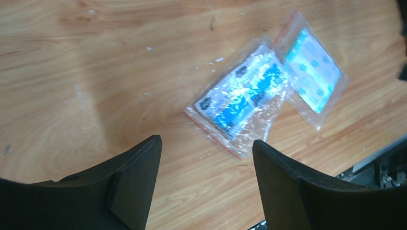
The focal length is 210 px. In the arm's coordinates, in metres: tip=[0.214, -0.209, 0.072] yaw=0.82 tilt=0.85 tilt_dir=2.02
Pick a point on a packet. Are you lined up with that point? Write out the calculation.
Packet: pixel (242, 98)
Spot straight below the gripper: (182, 129)
Offset right in the picture ≈ 0.061 m
Offset up in the picture ≈ 0.032 m
Picture right, in the arm's axes = (cos(yaw), sin(yaw)) = (cos(0.82), sin(0.82)) = (0.682, 0.731)
Picture up, in the arm's axes = (-sin(yaw), cos(yaw)) = (-0.731, 0.682)
Move = offset right × picture right + offset up × picture up = 0.061 × (0.682, 0.731) + 0.032 × (-0.731, 0.682) = (0.018, 0.066) m
Goal = tip + move = (0.214, -0.209) + (0.018, 0.066) = (0.232, -0.143) m
Distance to move = √(0.018² + 0.066²) = 0.068 m
Lined up (within 0.02 m)? 0.068 ≥ 0.02, so no
